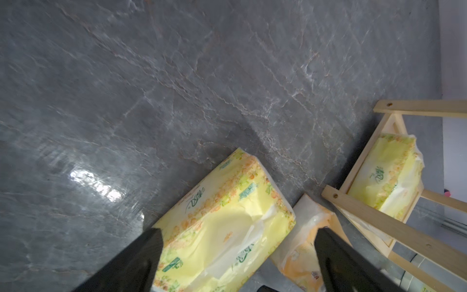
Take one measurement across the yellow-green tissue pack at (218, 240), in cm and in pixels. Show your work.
True size ≈ 9.8 cm
Edges: (181, 199), (251, 275)
Apparent size = √((251 - 181)² + (275 - 199)²) = 103 px
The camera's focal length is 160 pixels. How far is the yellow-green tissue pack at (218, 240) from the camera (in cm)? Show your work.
Distance = focal length · true size / apparent size = 160 · 9.8 / 103 = 15.2 cm
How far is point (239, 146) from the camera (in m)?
0.181
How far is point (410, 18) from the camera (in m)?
0.266
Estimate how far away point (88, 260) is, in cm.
14.4
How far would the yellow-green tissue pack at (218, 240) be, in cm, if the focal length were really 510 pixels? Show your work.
Distance = focal length · true size / apparent size = 510 · 9.8 / 103 = 48.5 cm
